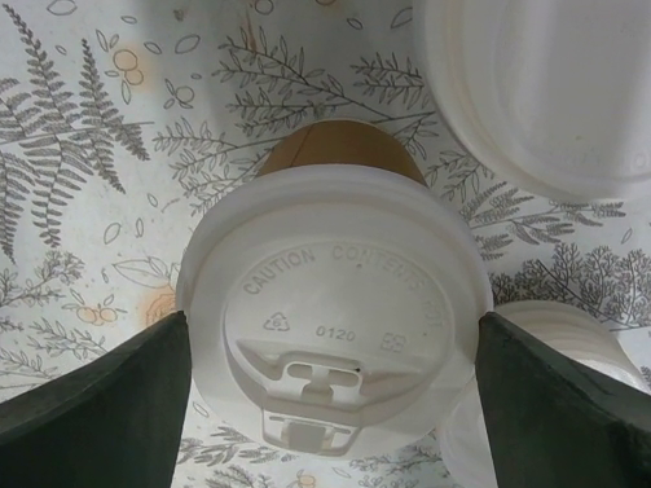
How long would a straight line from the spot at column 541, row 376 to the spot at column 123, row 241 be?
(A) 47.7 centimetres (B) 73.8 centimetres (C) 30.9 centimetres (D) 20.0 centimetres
(D)
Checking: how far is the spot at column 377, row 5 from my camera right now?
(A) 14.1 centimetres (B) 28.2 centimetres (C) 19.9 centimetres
(C)
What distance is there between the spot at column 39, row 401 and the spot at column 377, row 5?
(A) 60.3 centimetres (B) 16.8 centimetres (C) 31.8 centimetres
(B)
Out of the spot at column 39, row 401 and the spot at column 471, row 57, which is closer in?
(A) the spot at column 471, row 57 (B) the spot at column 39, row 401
(B)
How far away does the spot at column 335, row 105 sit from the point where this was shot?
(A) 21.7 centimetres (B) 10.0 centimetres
(A)
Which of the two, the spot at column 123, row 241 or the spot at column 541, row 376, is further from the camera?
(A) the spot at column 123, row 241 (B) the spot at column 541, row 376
(A)
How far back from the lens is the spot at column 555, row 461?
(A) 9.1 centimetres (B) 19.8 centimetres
(A)
